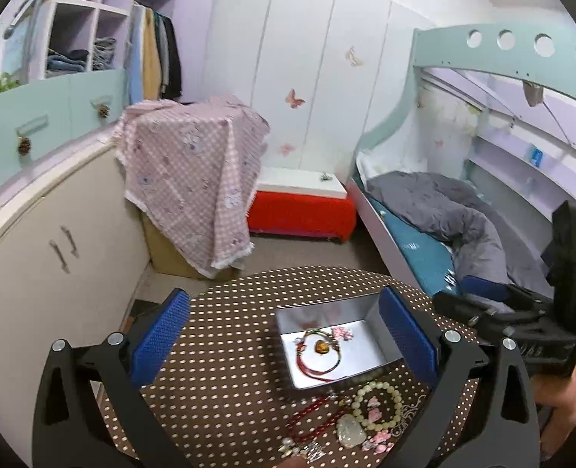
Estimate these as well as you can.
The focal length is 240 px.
- the spot at (249, 96) distance to camera: 1305 millimetres
- the spot at (332, 26) vs the spot at (205, 311) depth delta: 748 millimetres
- further back: the spot at (483, 180) or the spot at (145, 88): the spot at (483, 180)
- distance the spot at (145, 88) to the spot at (368, 354): 1220 millimetres
- farther item, the spot at (368, 354) vs the spot at (422, 346): the spot at (368, 354)
